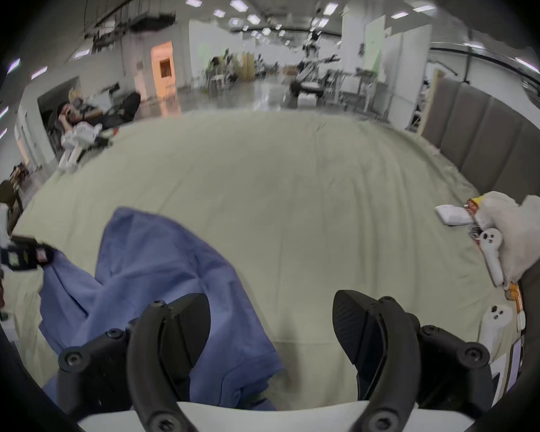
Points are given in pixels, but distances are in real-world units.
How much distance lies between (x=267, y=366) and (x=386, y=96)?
12.109 ft

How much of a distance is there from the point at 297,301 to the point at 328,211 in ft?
0.47

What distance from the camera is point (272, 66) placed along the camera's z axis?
16.088 ft

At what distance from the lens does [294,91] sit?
2955 mm

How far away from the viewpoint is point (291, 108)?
8.364 feet

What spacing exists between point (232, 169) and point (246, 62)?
697.5cm

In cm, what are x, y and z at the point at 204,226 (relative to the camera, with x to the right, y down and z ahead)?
(-9.2, 1.4, 23.5)

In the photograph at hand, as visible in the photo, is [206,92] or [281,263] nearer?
[281,263]

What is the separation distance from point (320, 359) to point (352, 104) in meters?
4.17

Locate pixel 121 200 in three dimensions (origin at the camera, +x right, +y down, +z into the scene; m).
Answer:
(-0.304, -0.031, 0.275)

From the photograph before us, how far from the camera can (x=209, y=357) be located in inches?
4.79

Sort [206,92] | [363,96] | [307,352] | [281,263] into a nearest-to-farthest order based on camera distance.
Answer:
[307,352] → [281,263] → [363,96] → [206,92]

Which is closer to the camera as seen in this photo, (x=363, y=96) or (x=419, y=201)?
(x=419, y=201)

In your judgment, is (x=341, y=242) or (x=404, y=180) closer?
(x=341, y=242)

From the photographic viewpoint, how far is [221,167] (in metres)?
0.34

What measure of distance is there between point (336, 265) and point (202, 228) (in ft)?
0.59

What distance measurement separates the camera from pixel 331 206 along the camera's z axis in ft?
0.86

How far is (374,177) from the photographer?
316mm

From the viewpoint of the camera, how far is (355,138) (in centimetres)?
45.4

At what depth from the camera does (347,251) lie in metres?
0.21

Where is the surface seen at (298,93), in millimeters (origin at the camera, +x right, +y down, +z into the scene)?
(548, -2439, 2925)

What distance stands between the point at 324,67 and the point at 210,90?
333.0 cm

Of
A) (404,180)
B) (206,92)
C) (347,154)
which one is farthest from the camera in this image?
(206,92)
